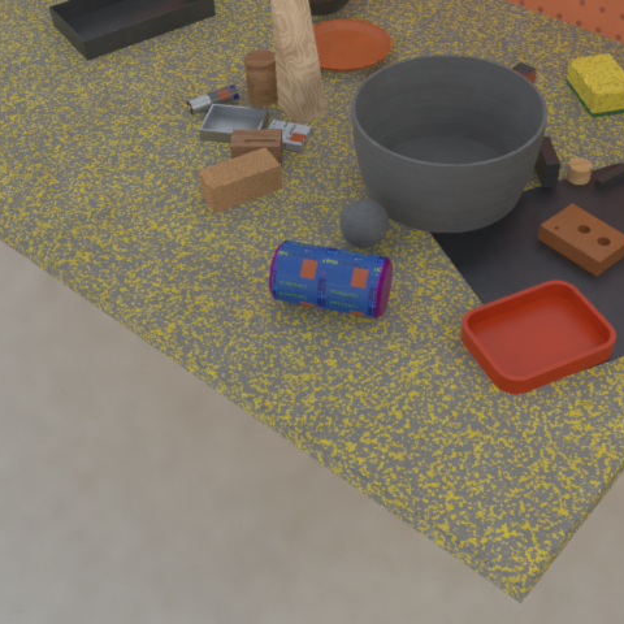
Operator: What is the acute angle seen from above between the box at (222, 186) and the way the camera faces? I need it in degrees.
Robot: 64°
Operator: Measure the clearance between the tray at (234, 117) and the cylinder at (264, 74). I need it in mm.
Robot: 28 millimetres
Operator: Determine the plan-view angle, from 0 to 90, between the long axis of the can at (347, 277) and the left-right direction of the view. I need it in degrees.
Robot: 16°
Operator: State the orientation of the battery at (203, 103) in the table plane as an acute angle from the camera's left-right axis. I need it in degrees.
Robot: 30°
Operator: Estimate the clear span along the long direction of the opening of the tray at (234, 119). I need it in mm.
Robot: 73 millimetres
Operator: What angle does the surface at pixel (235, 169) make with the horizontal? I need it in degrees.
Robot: 0°
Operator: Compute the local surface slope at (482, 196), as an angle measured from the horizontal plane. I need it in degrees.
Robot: 82°
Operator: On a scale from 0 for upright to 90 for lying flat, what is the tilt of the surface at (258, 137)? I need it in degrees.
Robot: 88°
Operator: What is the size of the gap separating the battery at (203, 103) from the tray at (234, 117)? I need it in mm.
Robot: 6 millimetres
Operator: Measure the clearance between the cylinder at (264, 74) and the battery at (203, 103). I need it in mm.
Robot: 12 millimetres
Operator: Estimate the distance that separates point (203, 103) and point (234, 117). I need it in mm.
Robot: 47 millimetres
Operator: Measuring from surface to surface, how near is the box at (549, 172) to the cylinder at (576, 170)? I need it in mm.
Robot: 16 millimetres
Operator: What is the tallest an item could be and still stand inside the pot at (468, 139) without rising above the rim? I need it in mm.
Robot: 108 millimetres
